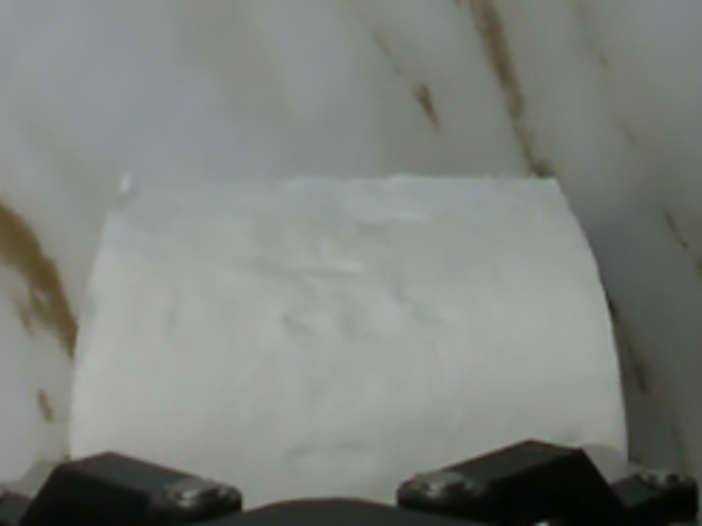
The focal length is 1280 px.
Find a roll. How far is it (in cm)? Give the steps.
Pixel: (348, 311)
Edges: (78, 345), (612, 333)
Span in the image = √((612 − 78)² + (345 − 333)²) = 534 px
True span ≈ 10.4 cm
Depth = focal length × true span ÷ span in the image = 1280 × 10.4 ÷ 534 = 24.9 cm
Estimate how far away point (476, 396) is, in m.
0.246
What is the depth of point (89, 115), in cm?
33.9
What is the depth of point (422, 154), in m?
0.340
